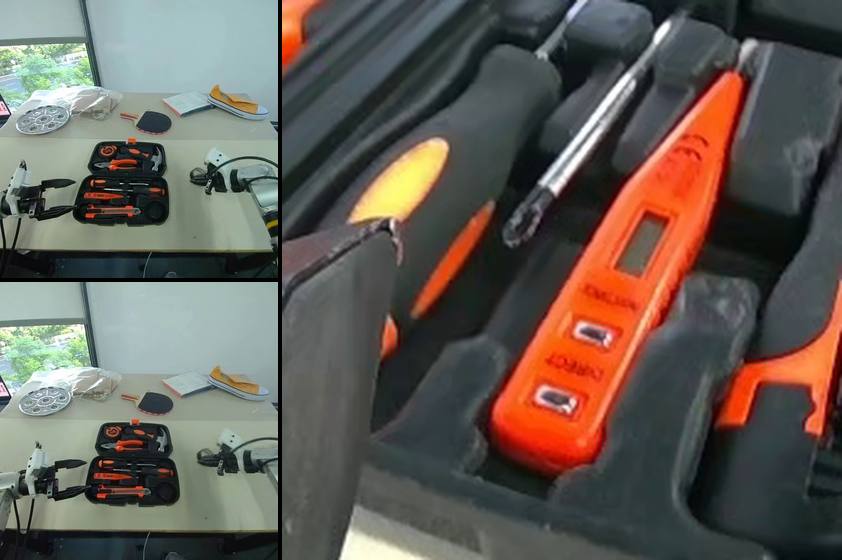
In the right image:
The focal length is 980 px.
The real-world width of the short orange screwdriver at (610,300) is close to 0.7 in.
